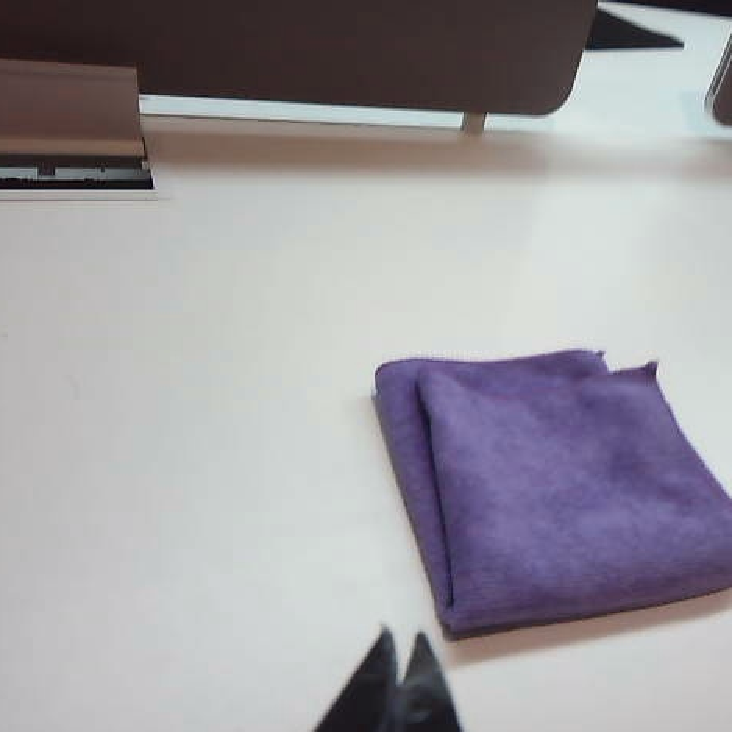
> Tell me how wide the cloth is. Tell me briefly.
Approximately 16 cm.
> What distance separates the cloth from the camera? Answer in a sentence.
The cloth sits about 35 cm away.
